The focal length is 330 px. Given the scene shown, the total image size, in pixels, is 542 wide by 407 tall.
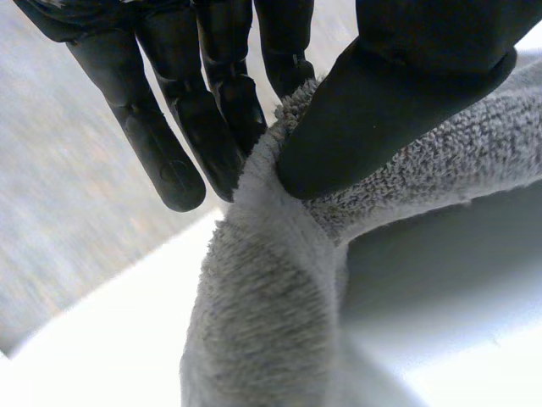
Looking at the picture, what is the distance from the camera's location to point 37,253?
52.1cm

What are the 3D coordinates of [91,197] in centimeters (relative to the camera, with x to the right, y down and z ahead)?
(-29.5, -1.5, 54.0)

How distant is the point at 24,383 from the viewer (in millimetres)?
483

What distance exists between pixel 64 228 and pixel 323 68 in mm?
555

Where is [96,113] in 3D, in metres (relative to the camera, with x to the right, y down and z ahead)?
(-0.282, -0.149, 0.530)

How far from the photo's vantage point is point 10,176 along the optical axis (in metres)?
0.497

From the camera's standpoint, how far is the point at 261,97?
2.072 feet

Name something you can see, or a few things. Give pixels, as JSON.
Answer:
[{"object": "towel", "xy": [263, 313]}]

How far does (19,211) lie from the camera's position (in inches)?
19.96

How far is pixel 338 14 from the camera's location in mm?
666

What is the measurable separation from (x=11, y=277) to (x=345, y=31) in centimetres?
74.6

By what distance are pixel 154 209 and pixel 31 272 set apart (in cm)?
21.0

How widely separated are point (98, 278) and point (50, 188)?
6.48 inches

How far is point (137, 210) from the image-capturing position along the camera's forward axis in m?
0.569

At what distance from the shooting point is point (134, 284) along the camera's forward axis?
1.865 feet
